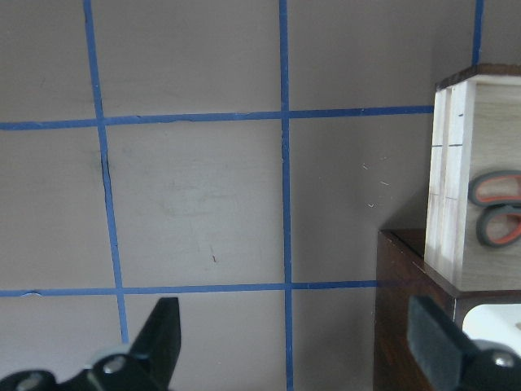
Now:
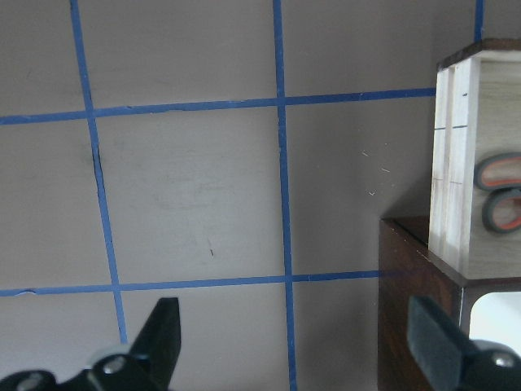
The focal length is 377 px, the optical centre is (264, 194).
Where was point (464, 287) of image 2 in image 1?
[457, 298]
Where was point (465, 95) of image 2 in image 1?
[461, 116]
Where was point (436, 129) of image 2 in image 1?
[434, 146]
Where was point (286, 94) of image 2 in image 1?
[291, 108]
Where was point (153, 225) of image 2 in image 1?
[158, 231]
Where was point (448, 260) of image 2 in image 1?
[442, 272]
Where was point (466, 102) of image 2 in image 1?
[461, 122]
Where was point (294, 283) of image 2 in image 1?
[293, 291]
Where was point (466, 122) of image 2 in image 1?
[461, 141]
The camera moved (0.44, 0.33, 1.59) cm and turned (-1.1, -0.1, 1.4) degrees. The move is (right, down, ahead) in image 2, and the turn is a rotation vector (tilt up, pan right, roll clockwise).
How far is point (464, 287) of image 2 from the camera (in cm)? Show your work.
Same point in image 1: (457, 298)
Lens distortion: small
With the camera's turn undone = (457, 298) rotated by (1.1, 0.1, -1.4) degrees = (459, 286)
Parallax in x = 459 - 464 = -5 px, too small to triangulate
Estimated depth ≈ 31.9 cm
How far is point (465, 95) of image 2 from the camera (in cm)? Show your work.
Same point in image 1: (461, 116)
Lens distortion: small
With the camera's turn undone = (461, 116) rotated by (1.1, 0.1, -1.4) degrees = (461, 104)
Parallax in y = 104 - 95 = 9 px, too small to triangulate
Estimated depth ≈ 34.3 cm
